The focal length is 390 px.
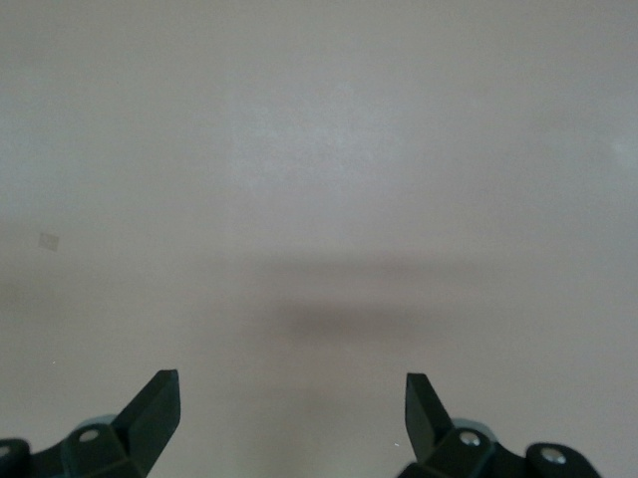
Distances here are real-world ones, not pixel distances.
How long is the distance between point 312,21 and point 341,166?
0.671ft

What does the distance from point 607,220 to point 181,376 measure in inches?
26.67

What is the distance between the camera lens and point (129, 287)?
58.6cm

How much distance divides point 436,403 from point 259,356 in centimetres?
50.2

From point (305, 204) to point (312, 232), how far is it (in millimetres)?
42

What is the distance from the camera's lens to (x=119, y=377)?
60.4 centimetres

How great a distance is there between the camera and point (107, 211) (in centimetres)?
57.4

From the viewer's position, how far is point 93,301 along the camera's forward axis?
1.938ft

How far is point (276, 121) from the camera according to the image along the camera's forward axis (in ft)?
1.806

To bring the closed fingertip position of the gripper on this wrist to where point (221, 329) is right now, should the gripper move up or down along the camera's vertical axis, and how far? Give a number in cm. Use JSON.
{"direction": "down", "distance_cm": 7.6}

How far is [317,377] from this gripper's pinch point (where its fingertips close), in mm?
455

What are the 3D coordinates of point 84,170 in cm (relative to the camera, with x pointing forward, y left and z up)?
(56.8, 35.2, 10.4)

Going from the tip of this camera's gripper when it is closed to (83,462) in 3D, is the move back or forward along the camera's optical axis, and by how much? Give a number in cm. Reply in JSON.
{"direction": "back", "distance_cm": 6.7}

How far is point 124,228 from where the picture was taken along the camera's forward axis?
22.68 inches

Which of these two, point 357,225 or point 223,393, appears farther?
point 223,393

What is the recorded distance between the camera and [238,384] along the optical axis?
59.9cm

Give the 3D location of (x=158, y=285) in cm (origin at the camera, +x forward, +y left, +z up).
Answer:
(58.4, 24.9, -6.8)

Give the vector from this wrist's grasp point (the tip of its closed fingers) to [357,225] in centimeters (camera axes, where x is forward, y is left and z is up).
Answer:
(40.0, -6.3, 8.2)

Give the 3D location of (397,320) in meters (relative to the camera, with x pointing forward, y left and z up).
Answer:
(0.578, -0.113, -0.119)

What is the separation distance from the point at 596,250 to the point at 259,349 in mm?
519

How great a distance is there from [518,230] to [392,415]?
13.36 inches

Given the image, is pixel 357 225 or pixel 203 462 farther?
pixel 203 462

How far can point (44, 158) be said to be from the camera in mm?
568

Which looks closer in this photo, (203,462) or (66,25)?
(66,25)

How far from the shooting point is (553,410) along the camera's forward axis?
58.6 centimetres
